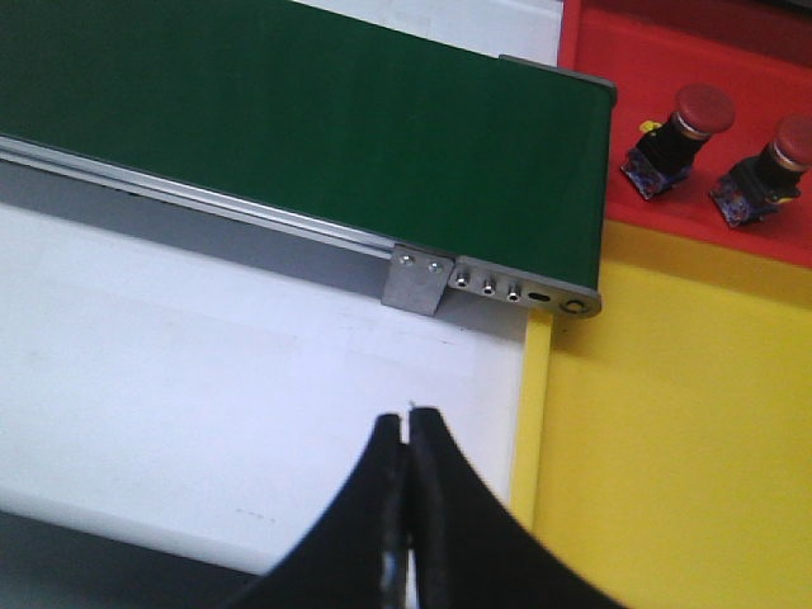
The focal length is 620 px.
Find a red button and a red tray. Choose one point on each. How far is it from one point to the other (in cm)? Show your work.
Red button: pixel (706, 108), depth ≈ 38.6 cm
Red tray: pixel (745, 47), depth ≈ 53.6 cm
Offset in the image plane ≈ 14.2 cm
Depth offset = 53.6 - 38.6 = 15.0 cm
Distance = √(offset in the image plane² + depth offset²) = √(14.2² + 15.0²) = 20.7 cm
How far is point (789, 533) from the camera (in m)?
0.349
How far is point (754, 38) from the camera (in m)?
0.529
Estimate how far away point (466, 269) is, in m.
0.327
